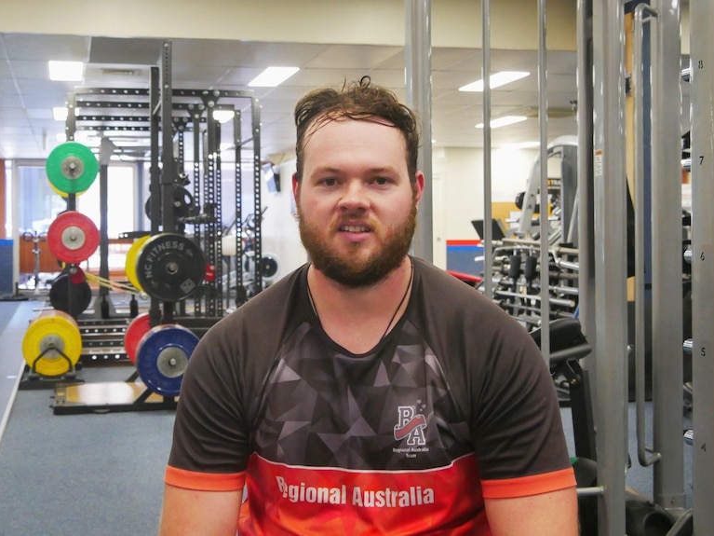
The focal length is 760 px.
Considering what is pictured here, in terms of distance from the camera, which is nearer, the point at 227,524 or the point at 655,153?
the point at 227,524

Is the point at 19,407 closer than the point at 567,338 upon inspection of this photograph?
No

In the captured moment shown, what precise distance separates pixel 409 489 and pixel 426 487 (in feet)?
0.09

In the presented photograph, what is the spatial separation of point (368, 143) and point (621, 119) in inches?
26.5

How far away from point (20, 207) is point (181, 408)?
569 inches

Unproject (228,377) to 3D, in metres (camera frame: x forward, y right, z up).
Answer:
(1.19, -0.20, -0.17)

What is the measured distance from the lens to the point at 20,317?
9.11 metres

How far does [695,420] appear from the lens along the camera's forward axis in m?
1.39

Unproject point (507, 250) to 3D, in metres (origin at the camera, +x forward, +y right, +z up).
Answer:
(5.49, 1.09, 0.13)

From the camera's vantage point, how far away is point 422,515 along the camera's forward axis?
1.15 metres

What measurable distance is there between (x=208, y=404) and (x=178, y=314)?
19.0 feet

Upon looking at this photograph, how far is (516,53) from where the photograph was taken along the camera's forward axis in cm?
600

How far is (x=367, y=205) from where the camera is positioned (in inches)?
45.4

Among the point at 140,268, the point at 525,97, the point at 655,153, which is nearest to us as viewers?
the point at 655,153

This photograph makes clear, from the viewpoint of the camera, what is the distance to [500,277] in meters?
5.35

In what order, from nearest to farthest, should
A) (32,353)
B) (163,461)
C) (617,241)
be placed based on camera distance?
1. (617,241)
2. (163,461)
3. (32,353)

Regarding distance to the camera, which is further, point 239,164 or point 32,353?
point 239,164

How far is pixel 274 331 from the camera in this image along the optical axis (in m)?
1.23

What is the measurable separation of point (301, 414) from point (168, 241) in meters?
3.17

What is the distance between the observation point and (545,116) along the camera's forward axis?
5.48 ft

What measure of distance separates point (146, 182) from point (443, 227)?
609cm

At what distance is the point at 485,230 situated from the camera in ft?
5.64

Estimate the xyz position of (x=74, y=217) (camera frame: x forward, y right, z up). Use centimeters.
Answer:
(533, -198, 35)
